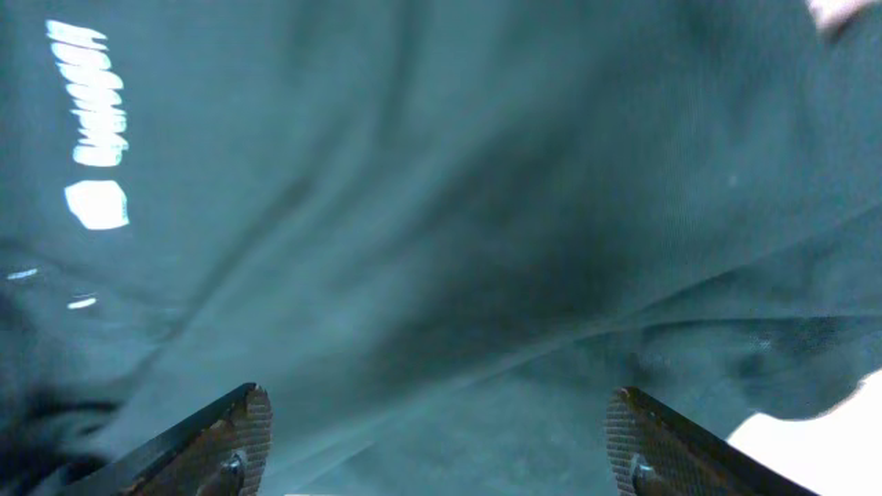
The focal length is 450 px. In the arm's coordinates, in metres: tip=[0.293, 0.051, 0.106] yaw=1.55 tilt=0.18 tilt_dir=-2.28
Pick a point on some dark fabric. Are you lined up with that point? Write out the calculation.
Dark fabric: pixel (498, 207)
Spot straight below the gripper: (473, 244)
Error right in the image: about 0.011 m
Error up in the image: about 0.018 m
Image right, in the arm's axes = (cos(yaw), sin(yaw)) = (cos(1.55), sin(1.55)) = (0.021, 1.000)
Image up, in the arm's axes = (-sin(yaw), cos(yaw)) = (-1.000, 0.021)
Move = error right * image right + error up * image up = 0.011 * (0.021, 1.000) + 0.018 * (-1.000, 0.021) = (-0.018, 0.011) m
Target = tip + move = (0.293, 0.051) + (-0.018, 0.011) = (0.275, 0.062) m
Length of the move = sqrt((-0.018)^2 + 0.011^2) = 0.021 m
Lined up (within 0.02 m)? 0.021 >= 0.02, so no
